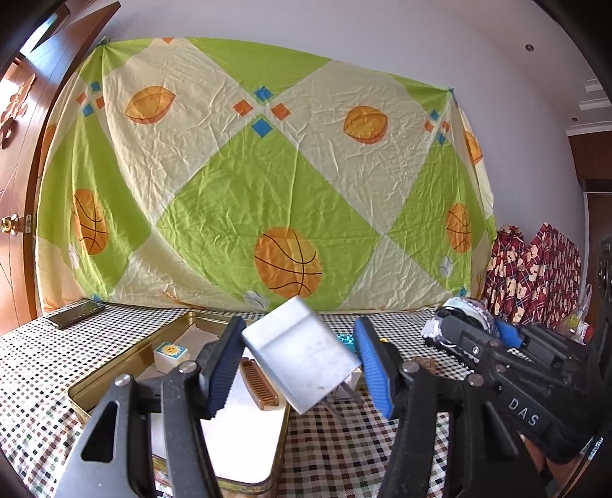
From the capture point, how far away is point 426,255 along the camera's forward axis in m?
0.591

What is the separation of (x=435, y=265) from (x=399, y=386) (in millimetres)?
644

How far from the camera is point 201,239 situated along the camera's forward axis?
1.533ft

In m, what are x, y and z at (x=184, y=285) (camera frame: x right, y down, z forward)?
(-0.263, 0.054, 0.490)

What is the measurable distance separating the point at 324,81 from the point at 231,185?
37.7cm

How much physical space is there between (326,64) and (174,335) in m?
0.727

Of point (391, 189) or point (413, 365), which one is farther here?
point (391, 189)

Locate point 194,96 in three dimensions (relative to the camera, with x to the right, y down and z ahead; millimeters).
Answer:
(-249, -393, 413)

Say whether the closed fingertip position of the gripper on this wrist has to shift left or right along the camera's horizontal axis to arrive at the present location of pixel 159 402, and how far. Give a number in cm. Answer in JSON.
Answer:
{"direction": "left", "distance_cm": 5.0}

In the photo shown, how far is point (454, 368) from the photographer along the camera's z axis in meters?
0.300

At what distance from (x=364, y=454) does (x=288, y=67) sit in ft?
2.467

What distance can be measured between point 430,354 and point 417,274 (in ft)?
0.923

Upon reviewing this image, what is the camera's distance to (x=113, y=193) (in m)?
0.407

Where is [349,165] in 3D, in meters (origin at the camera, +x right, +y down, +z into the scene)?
(0.119, -0.231, 0.518)

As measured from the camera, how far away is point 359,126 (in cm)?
51.5

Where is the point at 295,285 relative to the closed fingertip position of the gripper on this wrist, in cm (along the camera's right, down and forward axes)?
(-0.8, 1.8, 38.8)

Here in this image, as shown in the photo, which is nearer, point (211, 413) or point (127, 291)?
point (211, 413)

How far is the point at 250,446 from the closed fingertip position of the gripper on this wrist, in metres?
0.141

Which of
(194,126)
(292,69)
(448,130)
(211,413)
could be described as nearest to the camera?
(211,413)

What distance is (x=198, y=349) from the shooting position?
31.9 centimetres

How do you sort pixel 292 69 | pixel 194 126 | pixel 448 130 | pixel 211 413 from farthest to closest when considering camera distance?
pixel 448 130 > pixel 292 69 > pixel 194 126 > pixel 211 413

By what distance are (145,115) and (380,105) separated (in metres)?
0.619

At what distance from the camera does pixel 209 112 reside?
429mm

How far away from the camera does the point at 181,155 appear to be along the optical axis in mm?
428

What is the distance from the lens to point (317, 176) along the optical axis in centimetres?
50.4

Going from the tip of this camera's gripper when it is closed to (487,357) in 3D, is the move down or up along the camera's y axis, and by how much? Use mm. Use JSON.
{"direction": "down", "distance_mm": 20}
